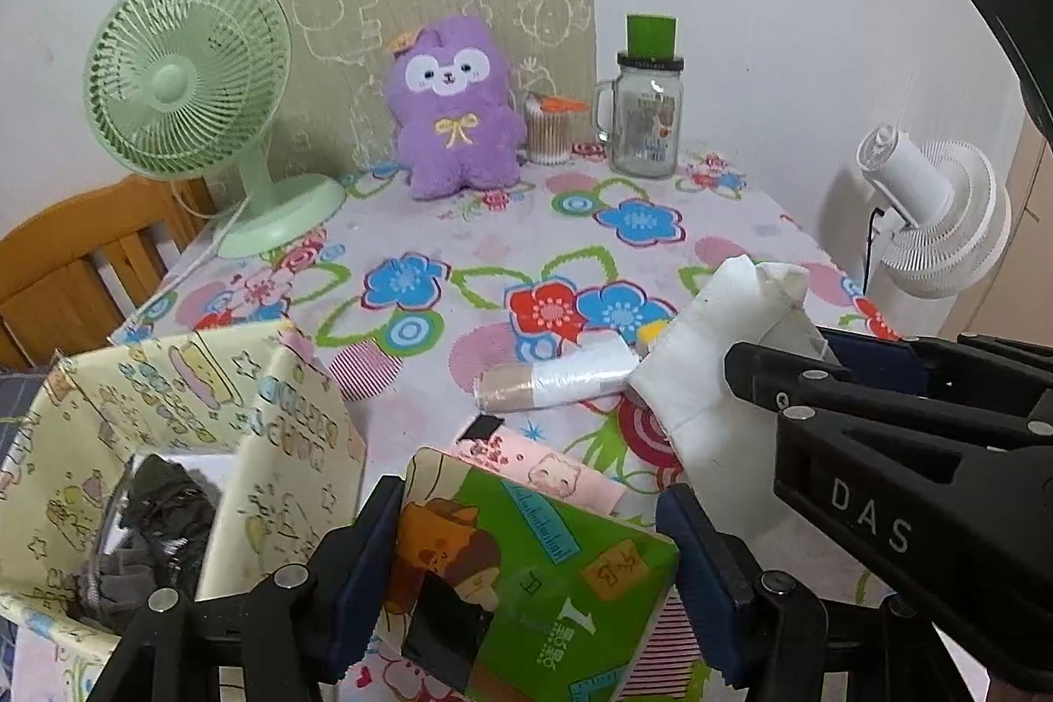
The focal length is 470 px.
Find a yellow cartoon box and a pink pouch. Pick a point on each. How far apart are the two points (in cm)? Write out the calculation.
Yellow cartoon box: at (279, 405), depth: about 15.8 cm
Pink pouch: at (489, 446), depth: about 23.9 cm
Gap across the image: about 7.8 cm
Depth gap = 23.9 - 15.8 = 8.1 cm
Straight-line distance = sqrt(gap across the image^2 + depth gap^2) = sqrt(7.8^2 + 8.1^2) = 11.2 cm
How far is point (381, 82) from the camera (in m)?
0.485
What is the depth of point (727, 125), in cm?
57.9
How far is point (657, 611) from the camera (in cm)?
8.6
